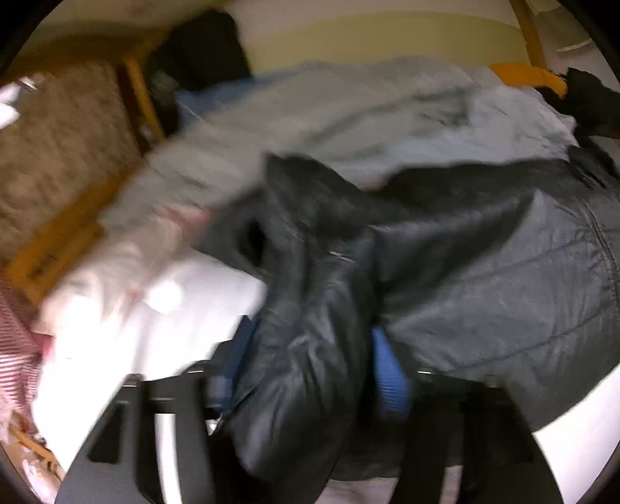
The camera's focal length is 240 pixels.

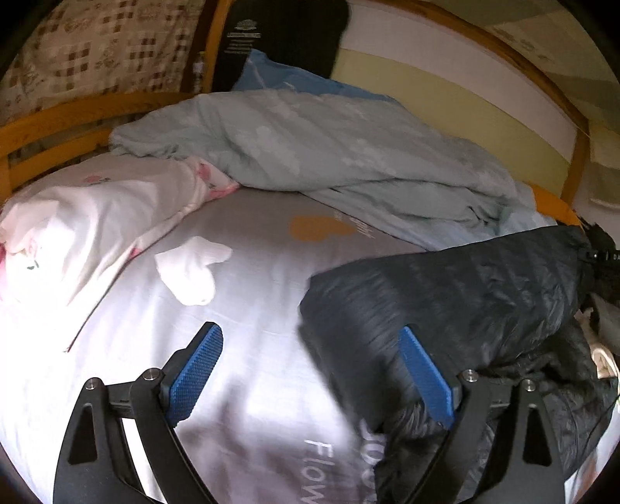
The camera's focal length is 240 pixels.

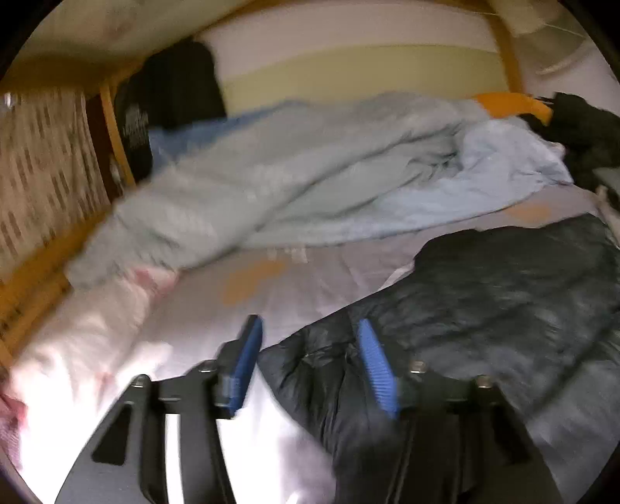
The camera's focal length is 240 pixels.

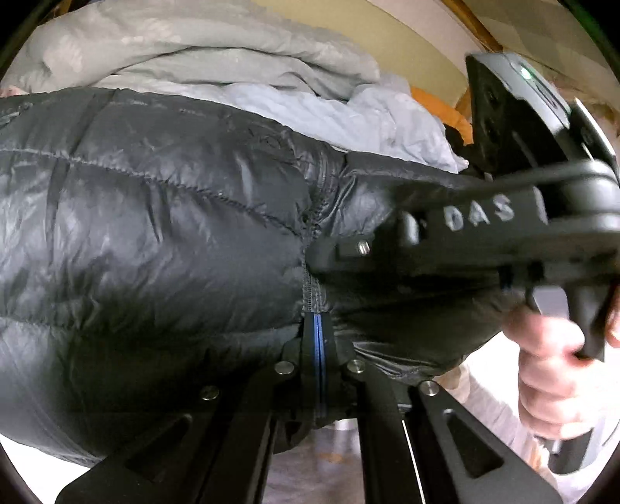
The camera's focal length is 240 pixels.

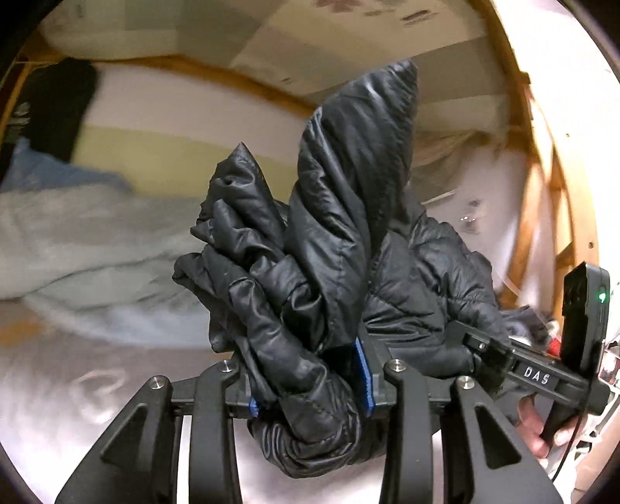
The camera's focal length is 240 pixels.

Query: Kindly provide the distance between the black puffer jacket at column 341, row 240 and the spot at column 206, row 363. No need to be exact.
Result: about 47 centimetres
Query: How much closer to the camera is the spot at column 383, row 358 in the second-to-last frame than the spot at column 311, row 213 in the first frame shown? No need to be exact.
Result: 10 centimetres
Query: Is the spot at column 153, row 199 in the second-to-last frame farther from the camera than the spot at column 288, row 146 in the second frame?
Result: no
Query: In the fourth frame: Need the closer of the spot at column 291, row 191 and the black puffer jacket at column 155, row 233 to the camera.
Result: the black puffer jacket at column 155, row 233
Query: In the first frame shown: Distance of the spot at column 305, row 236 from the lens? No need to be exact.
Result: about 21 centimetres
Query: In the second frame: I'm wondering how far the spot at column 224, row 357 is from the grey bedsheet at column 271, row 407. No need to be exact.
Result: about 6 centimetres
